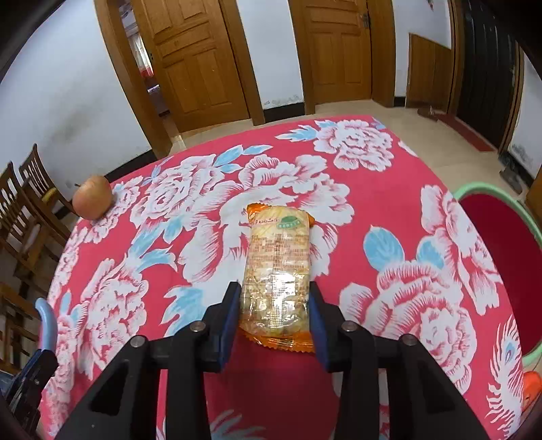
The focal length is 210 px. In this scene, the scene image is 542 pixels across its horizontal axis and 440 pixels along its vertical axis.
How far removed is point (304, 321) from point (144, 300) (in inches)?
5.16

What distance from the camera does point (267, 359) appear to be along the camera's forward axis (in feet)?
0.352

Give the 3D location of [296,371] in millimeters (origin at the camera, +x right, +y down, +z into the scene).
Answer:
(14, 78, 100)

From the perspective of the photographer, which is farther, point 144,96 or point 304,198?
point 144,96

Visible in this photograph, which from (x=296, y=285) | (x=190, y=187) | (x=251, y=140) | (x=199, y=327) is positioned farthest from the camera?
(x=251, y=140)

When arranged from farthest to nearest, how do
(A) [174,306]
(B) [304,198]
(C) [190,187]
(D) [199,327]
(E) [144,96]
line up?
(E) [144,96] > (C) [190,187] > (B) [304,198] > (A) [174,306] > (D) [199,327]

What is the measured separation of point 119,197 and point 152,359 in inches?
11.81

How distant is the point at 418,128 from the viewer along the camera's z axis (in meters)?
1.264

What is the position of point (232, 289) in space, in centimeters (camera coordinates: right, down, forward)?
(-2.2, 3.0, 11.2)

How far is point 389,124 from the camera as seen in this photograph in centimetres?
132.5

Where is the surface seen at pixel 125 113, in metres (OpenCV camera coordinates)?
(-1.157, -0.964, 1.121)

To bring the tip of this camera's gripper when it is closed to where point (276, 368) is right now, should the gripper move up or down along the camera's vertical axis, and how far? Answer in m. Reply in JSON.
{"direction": "down", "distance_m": 0.041}

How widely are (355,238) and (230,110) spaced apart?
189.8 cm

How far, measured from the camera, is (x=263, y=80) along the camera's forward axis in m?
1.258

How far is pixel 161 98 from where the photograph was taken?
1735 millimetres

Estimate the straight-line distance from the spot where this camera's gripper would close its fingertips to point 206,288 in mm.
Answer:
51

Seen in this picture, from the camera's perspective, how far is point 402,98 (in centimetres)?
148.4

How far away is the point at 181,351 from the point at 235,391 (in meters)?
0.062

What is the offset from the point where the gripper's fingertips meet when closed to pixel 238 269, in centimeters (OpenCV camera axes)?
(-2.5, -1.1, 1.9)

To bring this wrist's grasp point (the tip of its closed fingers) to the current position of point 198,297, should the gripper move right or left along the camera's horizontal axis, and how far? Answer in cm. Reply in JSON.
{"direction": "left", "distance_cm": 5.4}

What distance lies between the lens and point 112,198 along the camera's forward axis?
0.818 feet

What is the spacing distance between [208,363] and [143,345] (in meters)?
0.028

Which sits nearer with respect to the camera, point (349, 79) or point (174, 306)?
point (174, 306)

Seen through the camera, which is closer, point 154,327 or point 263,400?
point 263,400

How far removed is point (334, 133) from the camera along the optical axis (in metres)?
0.246

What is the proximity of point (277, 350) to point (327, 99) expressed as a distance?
2149 millimetres

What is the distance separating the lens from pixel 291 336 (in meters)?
0.103
